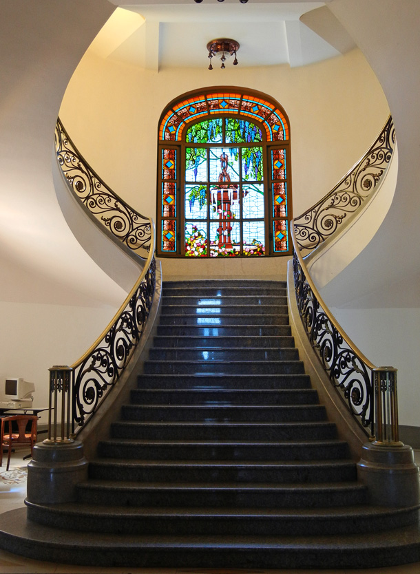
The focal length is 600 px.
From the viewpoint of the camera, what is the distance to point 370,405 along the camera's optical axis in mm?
4882

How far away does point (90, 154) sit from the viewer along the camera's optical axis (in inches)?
400

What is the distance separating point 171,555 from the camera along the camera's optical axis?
153 inches

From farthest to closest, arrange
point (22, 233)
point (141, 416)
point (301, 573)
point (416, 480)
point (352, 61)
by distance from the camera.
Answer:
1. point (352, 61)
2. point (22, 233)
3. point (141, 416)
4. point (416, 480)
5. point (301, 573)

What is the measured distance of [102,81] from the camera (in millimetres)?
10242

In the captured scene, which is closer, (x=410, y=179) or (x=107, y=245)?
(x=410, y=179)

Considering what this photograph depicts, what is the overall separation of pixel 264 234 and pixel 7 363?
4711 millimetres

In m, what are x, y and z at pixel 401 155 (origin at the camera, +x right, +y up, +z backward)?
(1.97, 1.35, -6.03)

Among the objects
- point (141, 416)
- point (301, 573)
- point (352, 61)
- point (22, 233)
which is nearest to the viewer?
point (301, 573)

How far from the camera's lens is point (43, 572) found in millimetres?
3783

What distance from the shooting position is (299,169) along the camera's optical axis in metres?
10.2

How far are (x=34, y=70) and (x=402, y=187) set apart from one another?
392 centimetres

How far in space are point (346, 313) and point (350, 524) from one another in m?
5.62

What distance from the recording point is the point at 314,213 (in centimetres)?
910

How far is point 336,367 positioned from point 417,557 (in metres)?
2.76

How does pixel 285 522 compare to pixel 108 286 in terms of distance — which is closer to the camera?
pixel 285 522

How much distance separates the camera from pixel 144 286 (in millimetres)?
7083

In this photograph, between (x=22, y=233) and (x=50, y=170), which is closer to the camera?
(x=50, y=170)

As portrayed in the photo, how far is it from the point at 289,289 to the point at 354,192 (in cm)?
177

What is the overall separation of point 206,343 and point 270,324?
0.93 meters

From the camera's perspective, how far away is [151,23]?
9345mm

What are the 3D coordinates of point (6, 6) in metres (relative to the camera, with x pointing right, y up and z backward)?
(-1.57, 2.16, -4.56)

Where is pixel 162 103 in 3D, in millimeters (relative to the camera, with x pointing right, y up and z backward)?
(-853, 3272, -10541)
